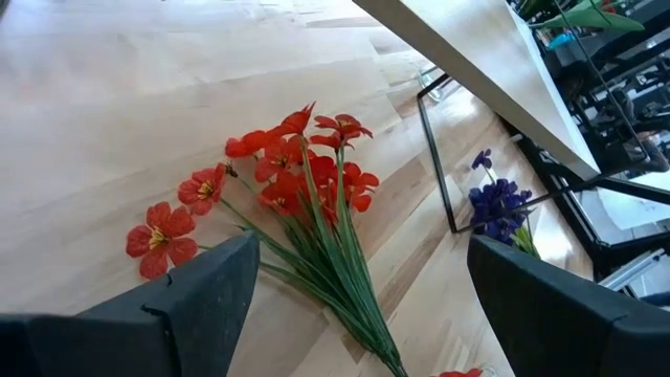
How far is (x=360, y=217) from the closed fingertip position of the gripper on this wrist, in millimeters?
182

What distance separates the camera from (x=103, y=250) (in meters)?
0.163

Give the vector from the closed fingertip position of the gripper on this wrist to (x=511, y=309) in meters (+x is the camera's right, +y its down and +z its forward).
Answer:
(0.034, 0.011, -0.024)

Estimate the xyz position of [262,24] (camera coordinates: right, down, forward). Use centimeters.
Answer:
(-7.0, -15.4, 31.2)

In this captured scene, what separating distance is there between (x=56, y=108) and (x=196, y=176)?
0.252ft

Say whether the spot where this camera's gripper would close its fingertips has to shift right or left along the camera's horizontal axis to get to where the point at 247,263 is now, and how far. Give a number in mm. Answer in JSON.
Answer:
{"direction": "left", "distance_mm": 35}

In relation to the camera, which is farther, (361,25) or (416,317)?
(361,25)

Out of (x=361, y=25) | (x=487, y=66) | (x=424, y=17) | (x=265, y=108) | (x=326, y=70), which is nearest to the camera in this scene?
(x=424, y=17)

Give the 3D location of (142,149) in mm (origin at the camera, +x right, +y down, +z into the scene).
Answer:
(-113, -24, 195)

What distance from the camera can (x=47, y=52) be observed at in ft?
0.601

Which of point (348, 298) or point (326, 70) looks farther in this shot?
point (326, 70)

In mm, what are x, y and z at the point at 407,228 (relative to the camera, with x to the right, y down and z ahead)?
(68, 36, 329)

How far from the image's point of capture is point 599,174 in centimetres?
28.2

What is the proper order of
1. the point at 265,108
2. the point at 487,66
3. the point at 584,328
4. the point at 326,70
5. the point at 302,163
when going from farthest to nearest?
the point at 326,70 > the point at 265,108 > the point at 302,163 > the point at 487,66 > the point at 584,328

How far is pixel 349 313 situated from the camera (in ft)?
0.754

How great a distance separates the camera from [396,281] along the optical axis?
28.9 cm

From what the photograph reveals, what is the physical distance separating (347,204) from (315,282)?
6.1 cm

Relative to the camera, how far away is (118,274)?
0.164 meters

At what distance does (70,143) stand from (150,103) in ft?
0.172

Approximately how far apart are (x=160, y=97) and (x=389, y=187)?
0.213 m

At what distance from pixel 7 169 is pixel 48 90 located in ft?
0.160

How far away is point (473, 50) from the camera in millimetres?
175

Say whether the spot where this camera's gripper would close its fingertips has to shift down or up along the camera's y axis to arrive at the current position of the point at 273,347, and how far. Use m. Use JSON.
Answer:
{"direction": "down", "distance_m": 0.072}

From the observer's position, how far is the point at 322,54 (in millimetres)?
357

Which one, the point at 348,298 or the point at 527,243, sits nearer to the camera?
the point at 348,298

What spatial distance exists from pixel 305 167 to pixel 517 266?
14.2cm

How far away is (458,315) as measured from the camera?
325 millimetres
